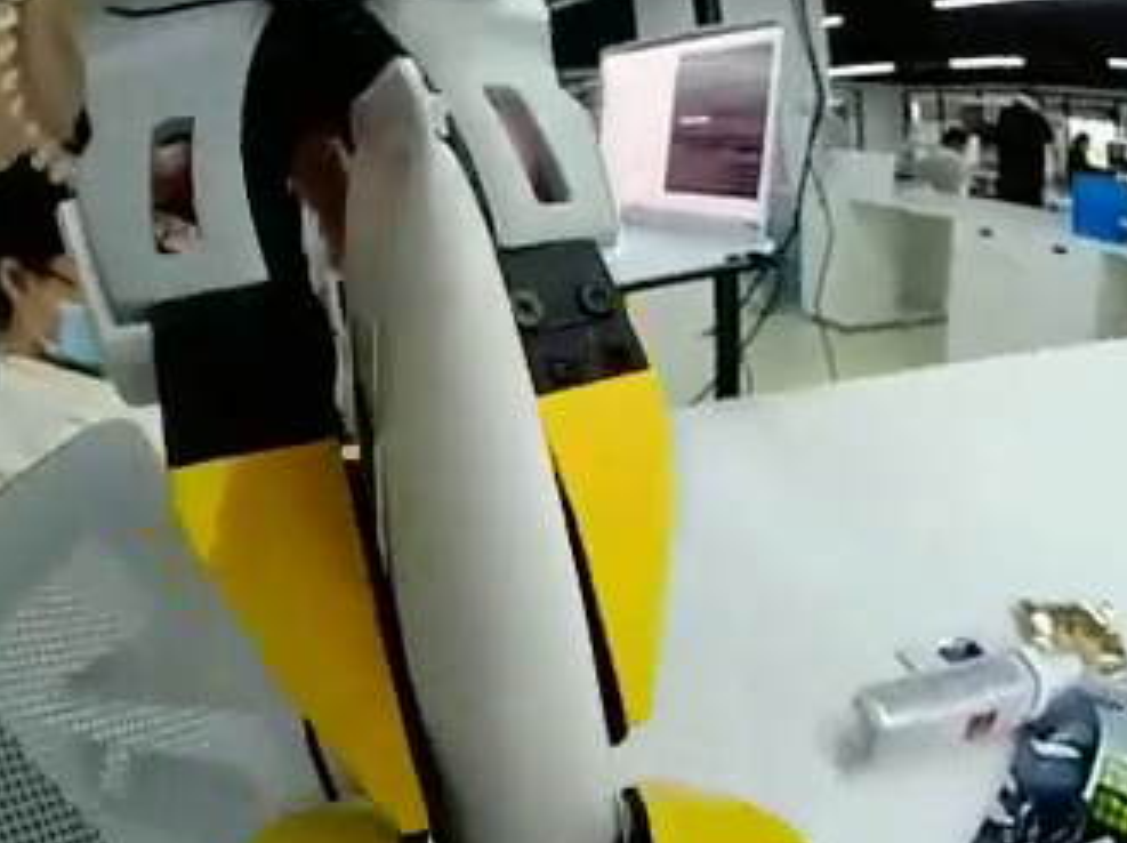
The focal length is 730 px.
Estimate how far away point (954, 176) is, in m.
3.72
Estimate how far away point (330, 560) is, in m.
0.08
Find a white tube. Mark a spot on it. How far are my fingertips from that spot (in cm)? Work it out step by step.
Where the fingertips would meet: at (586, 772), depth ≈ 12.8 cm
White tube: at (474, 526), depth ≈ 7.4 cm
Forward = object depth − fingertip depth = 7.4 − 12.8 = -5.4 cm
Right of the fingertips ≈ -1.7 cm
Down from the fingertips ≈ -5.0 cm
Straight-line distance = √(forward² + right² + down²) = √((-5.4)² + (-1.7)² + (-5.0)²) = 7.6 cm
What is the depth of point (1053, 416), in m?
0.57
